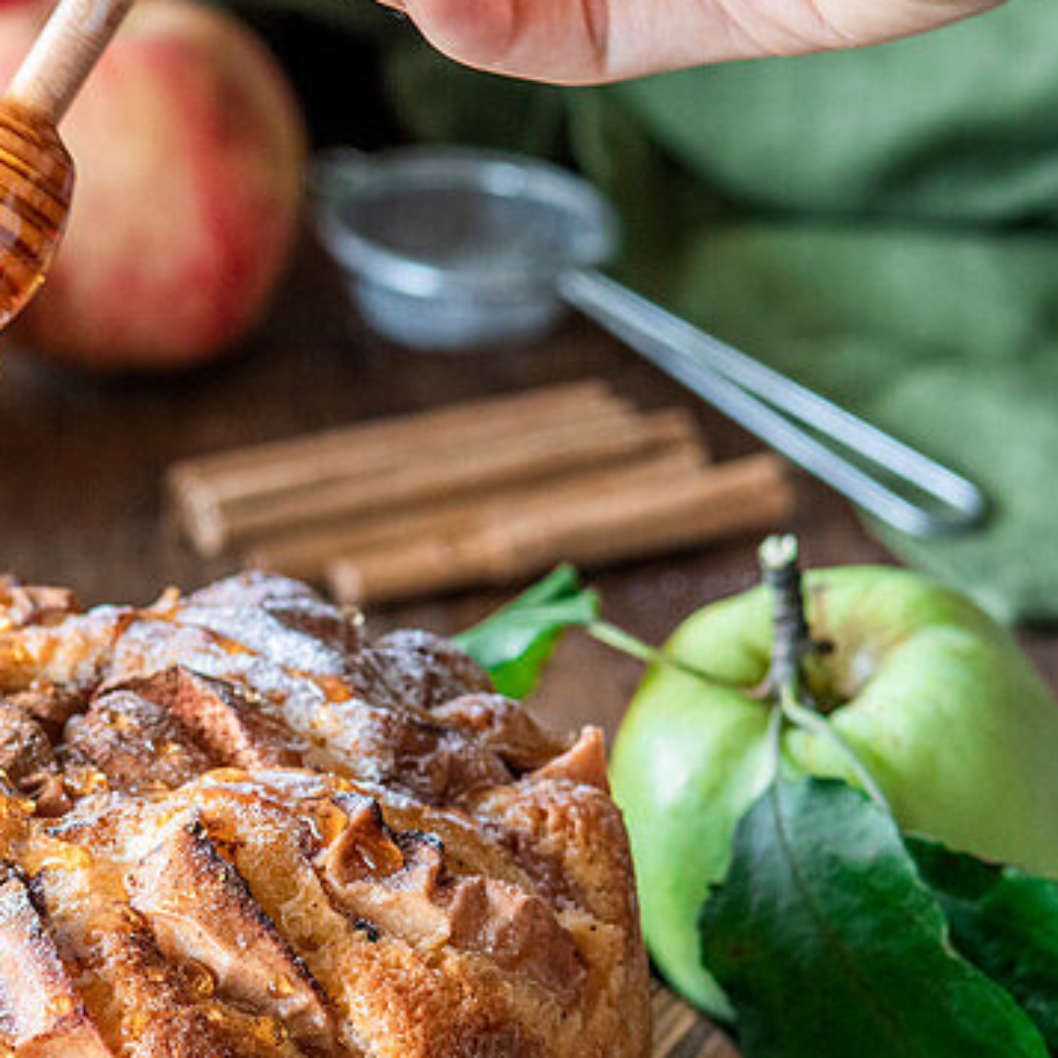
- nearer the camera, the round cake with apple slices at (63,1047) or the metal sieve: the round cake with apple slices
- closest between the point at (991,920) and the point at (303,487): the point at (991,920)
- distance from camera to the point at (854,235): 1.126 m
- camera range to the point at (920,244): 1.120 m
